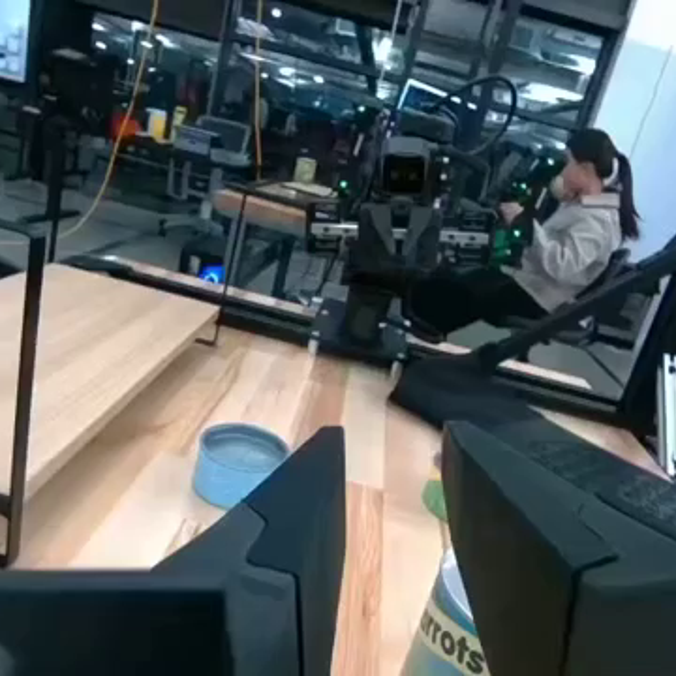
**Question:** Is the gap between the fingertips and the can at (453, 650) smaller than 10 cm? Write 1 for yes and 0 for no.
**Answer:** 0

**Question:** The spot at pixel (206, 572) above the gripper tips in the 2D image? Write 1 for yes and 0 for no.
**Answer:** 0

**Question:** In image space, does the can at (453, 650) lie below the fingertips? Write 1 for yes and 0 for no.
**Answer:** 1

